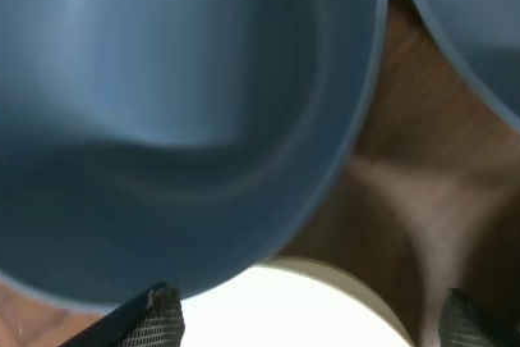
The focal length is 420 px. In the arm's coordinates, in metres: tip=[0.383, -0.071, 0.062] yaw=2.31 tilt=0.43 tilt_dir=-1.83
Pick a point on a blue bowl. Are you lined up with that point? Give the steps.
Blue bowl: at (139, 73)
Spot straight below the gripper: (350, 245)
Gap right in the picture ≈ -0.094 m
Gap up in the picture ≈ 0.071 m
Picture right, in the arm's axes = (cos(yaw), sin(yaw)) = (cos(2.31), sin(2.31)) = (-0.674, 0.739)
Picture up, in the arm's axes = (-sin(yaw), cos(yaw)) = (-0.739, -0.674)
Move = gap right × picture right + gap up × picture up = -0.094 × (-0.674, 0.739) + 0.071 × (-0.739, -0.674) = (0.011, -0.117) m
Goal = tip + move = (0.383, -0.071) + (0.011, -0.117) = (0.394, -0.188) m
Length of the move = √(0.011² + (-0.117)²) = 0.118 m
Lined up (within 0.02 m)? 0.118 ≥ 0.02, so no
